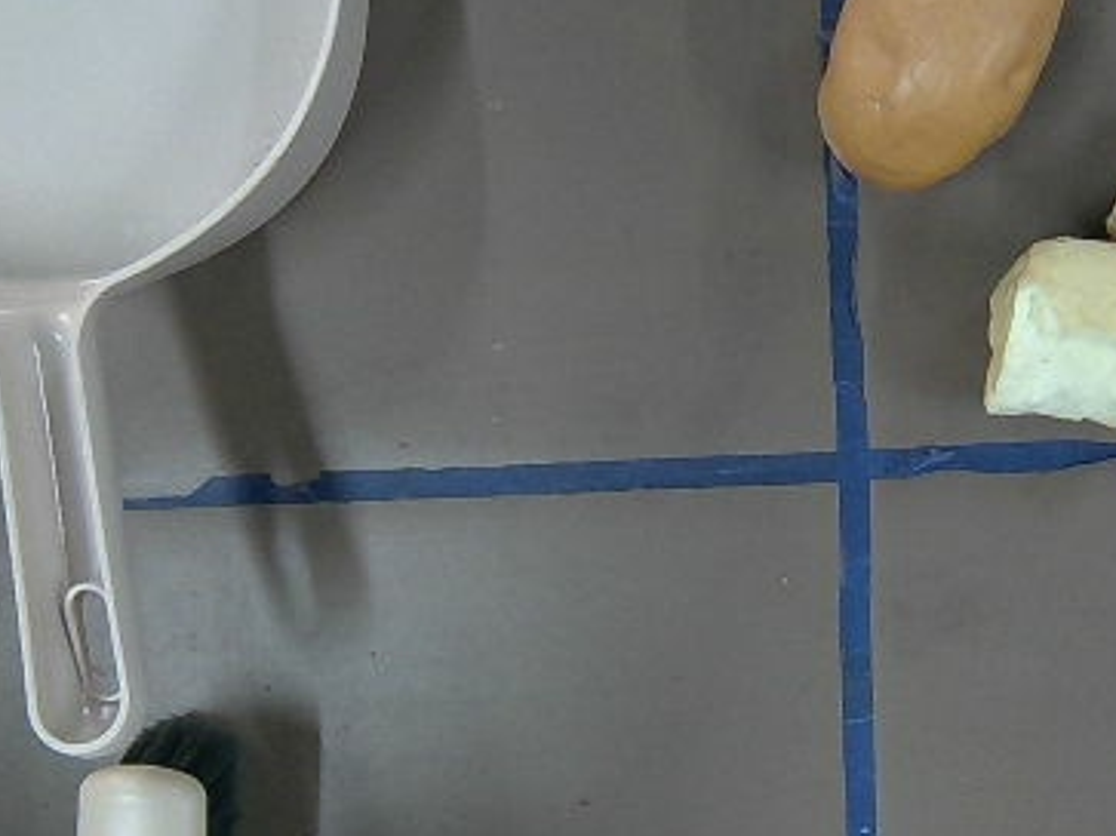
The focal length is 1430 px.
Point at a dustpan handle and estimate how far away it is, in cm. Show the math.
Pixel: (59, 493)
Edges: (27, 312), (97, 755)
Apparent span = sqrt((97 - 27)**2 + (755 - 312)**2) = 448 px
Real span ~ 12.8 cm
Depth = focal length * real span / apparent span = 1430 * 12.8 / 448 = 40.9 cm
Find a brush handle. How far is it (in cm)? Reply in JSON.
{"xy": [142, 816], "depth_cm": 42.7}
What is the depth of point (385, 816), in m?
0.482
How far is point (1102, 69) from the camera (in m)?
0.442
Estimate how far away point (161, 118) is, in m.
0.453
